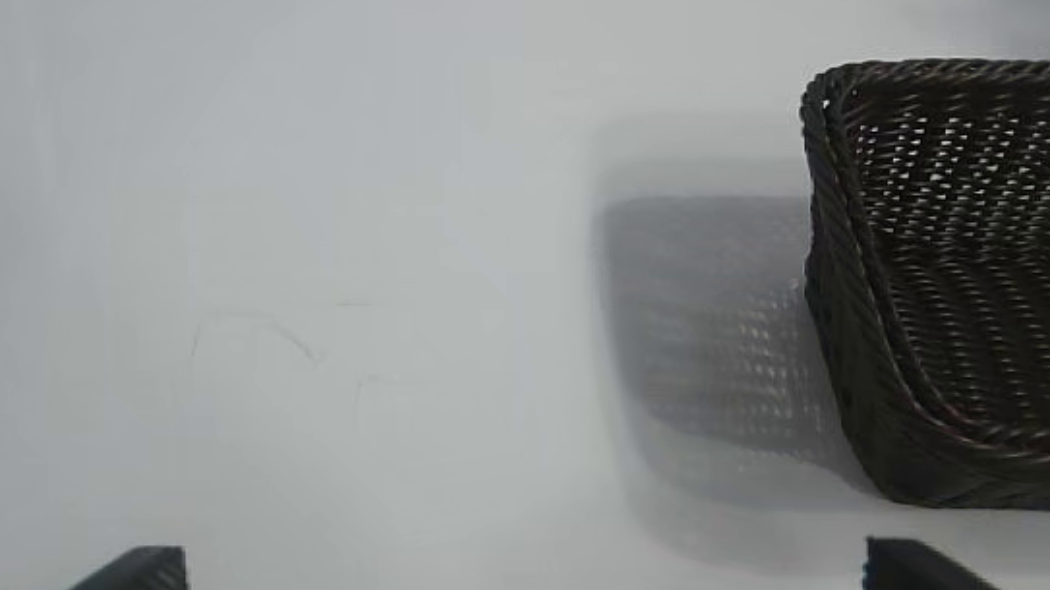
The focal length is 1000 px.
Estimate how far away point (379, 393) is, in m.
0.425
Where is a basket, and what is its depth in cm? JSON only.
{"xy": [975, 262], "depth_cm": 49.1}
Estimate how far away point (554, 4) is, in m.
0.604
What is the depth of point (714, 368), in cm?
44.7
